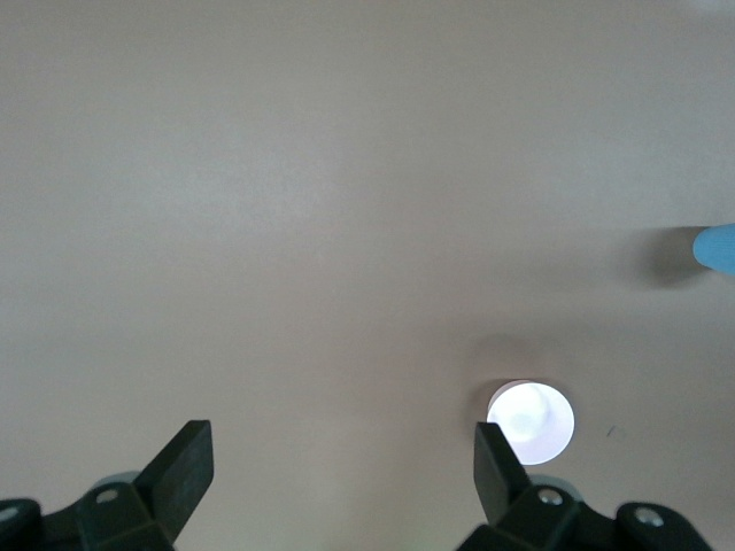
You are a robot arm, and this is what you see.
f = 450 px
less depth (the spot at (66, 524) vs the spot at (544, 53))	The spot at (66, 524)
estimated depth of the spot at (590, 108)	23 inches
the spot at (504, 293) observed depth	24 inches
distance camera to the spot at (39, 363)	26 inches
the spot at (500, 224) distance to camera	24 inches
